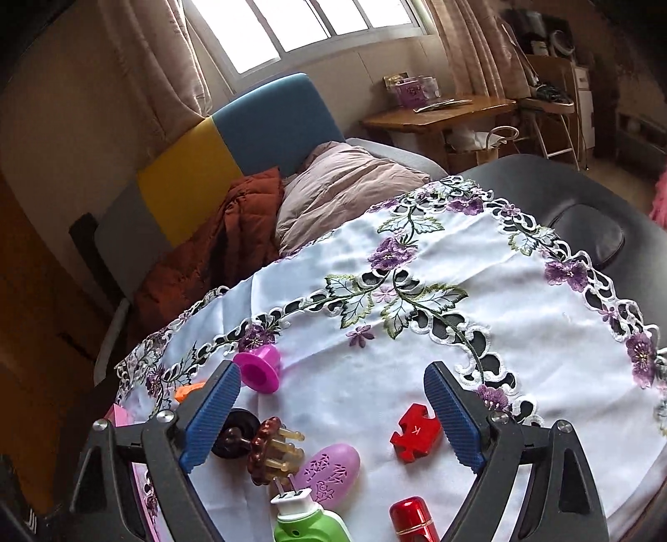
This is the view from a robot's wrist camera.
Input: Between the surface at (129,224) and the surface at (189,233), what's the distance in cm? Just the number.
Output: 29.2
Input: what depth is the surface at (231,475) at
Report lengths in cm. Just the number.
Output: 19.8
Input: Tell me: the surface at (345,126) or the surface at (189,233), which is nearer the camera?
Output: surface at (189,233)
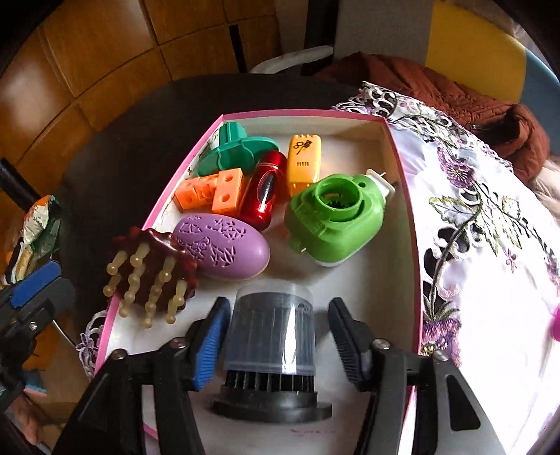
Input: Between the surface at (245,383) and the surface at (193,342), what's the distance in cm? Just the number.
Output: 2.8
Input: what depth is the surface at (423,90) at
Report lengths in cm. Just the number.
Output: 34.7
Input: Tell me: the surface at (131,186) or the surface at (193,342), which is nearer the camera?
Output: surface at (193,342)
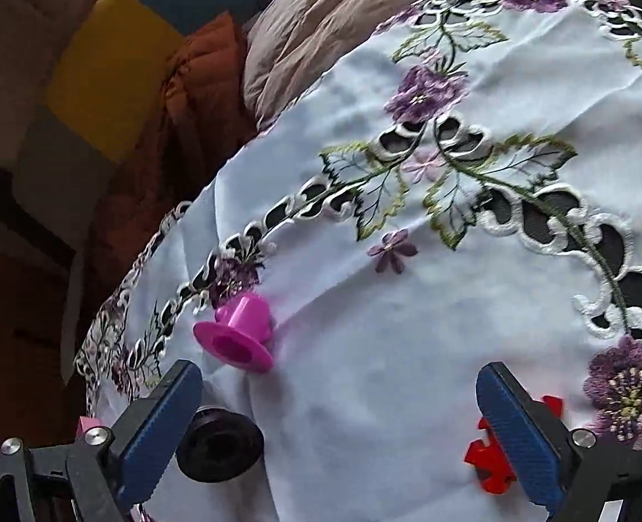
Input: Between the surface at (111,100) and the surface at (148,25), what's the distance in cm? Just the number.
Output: 20.7
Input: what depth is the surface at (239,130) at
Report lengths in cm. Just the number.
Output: 49.5
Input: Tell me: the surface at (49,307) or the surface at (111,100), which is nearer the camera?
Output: surface at (111,100)
